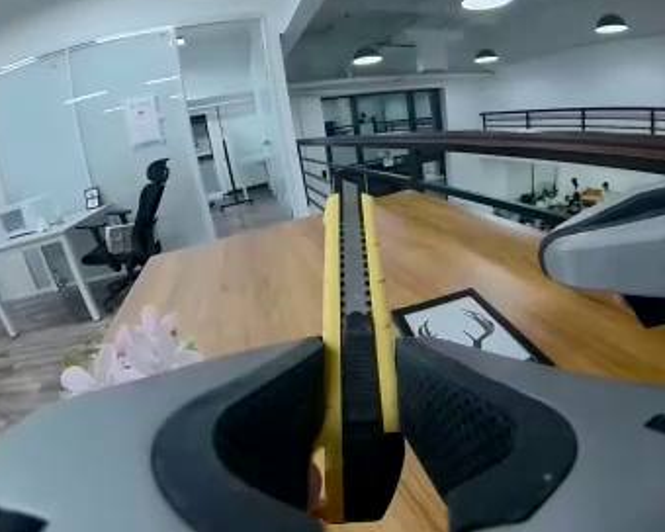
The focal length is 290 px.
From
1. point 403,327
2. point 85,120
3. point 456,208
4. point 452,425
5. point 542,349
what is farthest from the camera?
point 85,120

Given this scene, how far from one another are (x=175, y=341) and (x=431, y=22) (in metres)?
6.382

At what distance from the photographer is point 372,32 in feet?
14.603

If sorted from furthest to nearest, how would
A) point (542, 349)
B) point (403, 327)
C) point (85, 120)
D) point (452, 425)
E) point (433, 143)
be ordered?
point (85, 120)
point (433, 143)
point (403, 327)
point (542, 349)
point (452, 425)

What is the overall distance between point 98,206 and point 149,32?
1.808 meters

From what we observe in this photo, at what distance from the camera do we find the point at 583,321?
0.367 metres

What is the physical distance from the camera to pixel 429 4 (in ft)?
11.975

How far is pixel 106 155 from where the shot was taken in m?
2.430

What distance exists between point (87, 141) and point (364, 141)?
9.076ft

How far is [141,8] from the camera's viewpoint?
1.947 meters

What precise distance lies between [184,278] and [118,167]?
2.667 m

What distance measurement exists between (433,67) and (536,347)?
5.979m

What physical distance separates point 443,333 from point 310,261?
397 mm

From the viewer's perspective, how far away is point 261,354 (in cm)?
9.0

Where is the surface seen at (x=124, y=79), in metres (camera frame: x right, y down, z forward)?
(-2.097, -1.708, 2.210)

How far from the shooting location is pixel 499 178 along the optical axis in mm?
5190

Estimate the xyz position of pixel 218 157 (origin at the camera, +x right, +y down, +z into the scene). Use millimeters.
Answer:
(-2029, -1828, 4772)

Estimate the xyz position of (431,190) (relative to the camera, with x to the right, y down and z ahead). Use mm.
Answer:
(405, -301, 1139)

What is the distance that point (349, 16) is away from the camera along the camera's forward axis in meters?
4.072

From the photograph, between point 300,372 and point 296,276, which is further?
point 296,276

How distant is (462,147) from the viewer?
91.4 centimetres

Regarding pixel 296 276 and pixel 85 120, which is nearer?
pixel 296 276
